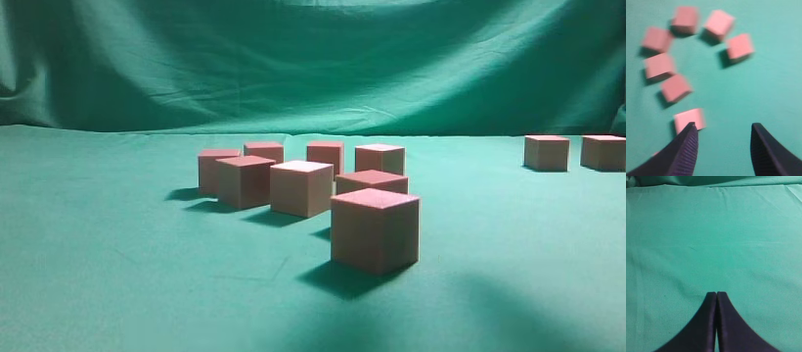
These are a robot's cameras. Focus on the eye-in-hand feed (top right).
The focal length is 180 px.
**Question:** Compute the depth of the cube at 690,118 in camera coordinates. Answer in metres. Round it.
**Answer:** 0.25 m

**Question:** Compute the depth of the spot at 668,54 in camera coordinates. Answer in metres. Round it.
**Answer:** 0.30 m

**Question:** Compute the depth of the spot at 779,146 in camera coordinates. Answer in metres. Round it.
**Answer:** 0.09 m

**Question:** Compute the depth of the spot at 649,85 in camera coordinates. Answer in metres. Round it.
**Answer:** 0.30 m

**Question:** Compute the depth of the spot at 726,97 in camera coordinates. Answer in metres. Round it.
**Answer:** 0.28 m

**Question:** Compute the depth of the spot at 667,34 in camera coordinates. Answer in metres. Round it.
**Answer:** 0.29 m

